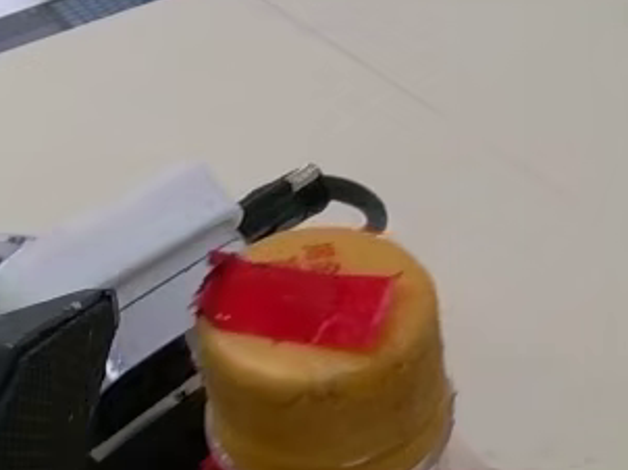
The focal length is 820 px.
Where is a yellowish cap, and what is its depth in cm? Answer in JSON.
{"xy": [310, 421], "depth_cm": 8.5}
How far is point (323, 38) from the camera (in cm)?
63.6
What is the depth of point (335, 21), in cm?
65.7
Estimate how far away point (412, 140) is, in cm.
51.1
